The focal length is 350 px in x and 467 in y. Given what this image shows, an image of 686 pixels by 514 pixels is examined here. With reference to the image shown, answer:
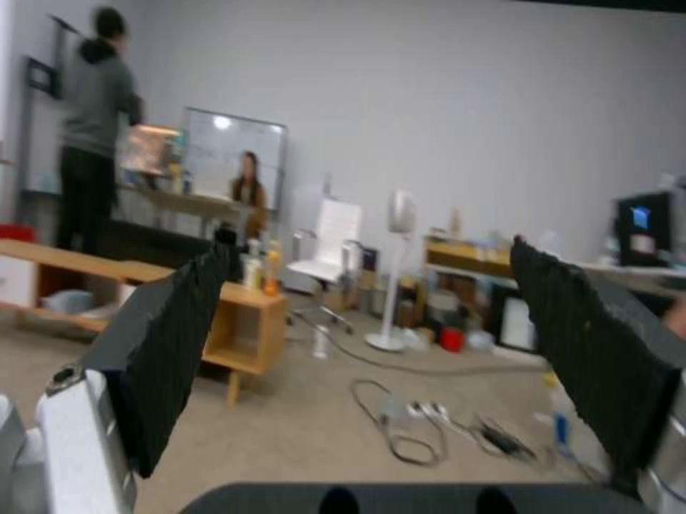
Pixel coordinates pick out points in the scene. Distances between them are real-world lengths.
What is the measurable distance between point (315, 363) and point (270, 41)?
3738mm

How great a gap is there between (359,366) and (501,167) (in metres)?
3.09

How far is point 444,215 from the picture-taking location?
449.3 centimetres

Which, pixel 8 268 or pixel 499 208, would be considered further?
pixel 499 208

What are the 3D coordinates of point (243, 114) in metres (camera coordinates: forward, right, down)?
(4.813, -1.429, -1.462)

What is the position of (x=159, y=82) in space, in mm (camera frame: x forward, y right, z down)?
(4920, -2660, -1843)

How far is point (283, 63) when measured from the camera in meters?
4.72

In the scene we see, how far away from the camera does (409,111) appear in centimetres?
455.8

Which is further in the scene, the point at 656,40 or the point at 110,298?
the point at 656,40

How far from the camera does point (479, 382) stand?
251.0 cm

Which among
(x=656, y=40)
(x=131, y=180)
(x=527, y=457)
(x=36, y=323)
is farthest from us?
(x=656, y=40)

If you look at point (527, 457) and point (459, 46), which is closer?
point (527, 457)

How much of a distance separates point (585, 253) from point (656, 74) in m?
1.77

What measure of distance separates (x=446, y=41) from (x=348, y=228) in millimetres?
2541

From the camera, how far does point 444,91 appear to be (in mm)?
4495

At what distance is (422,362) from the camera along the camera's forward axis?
8.995 feet

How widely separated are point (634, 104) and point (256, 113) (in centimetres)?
474.8

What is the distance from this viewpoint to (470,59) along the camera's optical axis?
175.02 inches

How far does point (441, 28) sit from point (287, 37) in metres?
2.03

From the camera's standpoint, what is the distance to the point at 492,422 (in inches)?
75.22

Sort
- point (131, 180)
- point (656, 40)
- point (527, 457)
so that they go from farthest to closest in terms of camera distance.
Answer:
point (656, 40) → point (131, 180) → point (527, 457)

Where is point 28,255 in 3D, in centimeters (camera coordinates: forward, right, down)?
(179.0, -165.1, 0.3)

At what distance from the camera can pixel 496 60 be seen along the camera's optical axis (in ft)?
14.45
